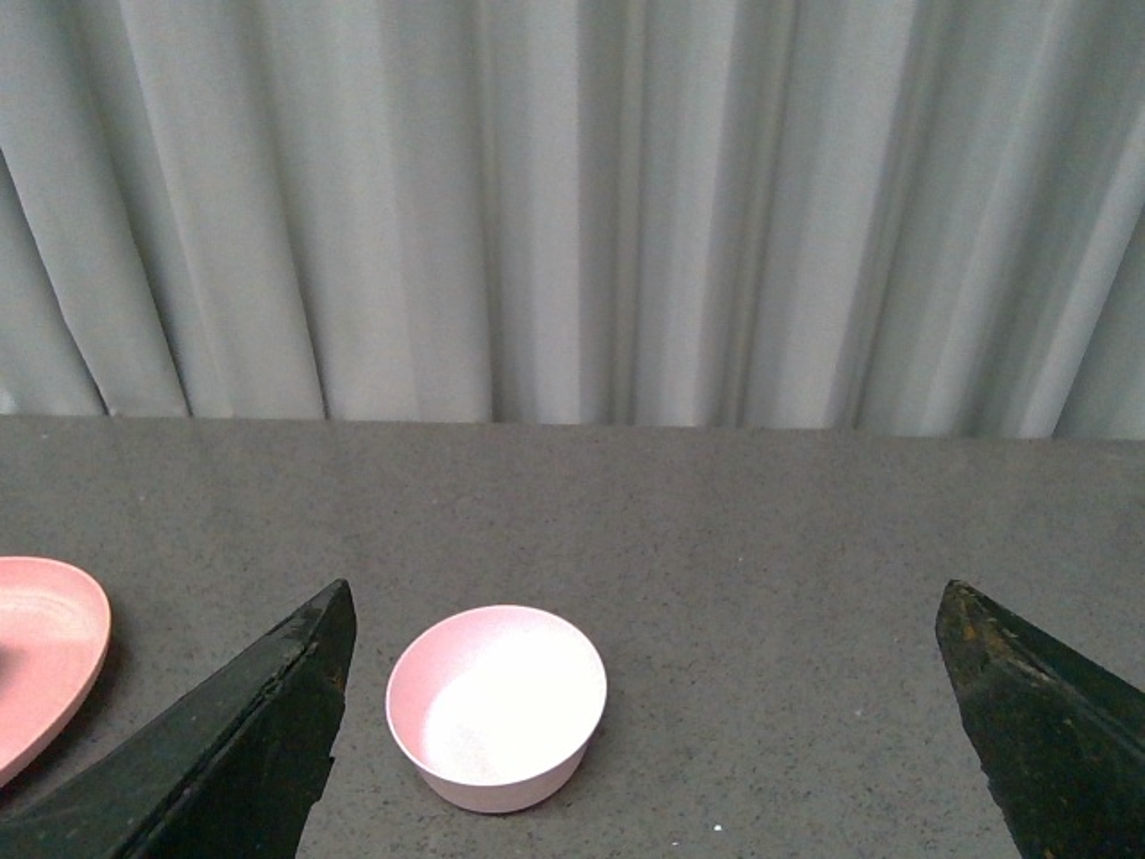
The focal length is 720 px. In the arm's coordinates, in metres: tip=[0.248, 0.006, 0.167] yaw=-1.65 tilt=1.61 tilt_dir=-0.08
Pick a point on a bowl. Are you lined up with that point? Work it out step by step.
Bowl: at (496, 702)
Going straight down, the gripper lands: below the picture
Error right in the picture ≈ -0.062 m
Error up in the picture ≈ 0.234 m
Picture right, in the arm's axes = (cos(yaw), sin(yaw)) = (cos(-1.65), sin(-1.65)) = (-0.079, -0.997)
Picture up, in the arm's axes = (-sin(yaw), cos(yaw)) = (0.997, -0.079)
Move = error right × picture right + error up × picture up = -0.062 × (-0.079, -0.997) + 0.234 × (0.997, -0.079) = (0.238, 0.043) m
Target = tip + move = (0.248, 0.006) + (0.238, 0.043) = (0.486, 0.049) m
Distance to move = √(0.238² + 0.043²) = 0.242 m
Lined up (within 0.02 m)? 0.242 ≥ 0.02, so no
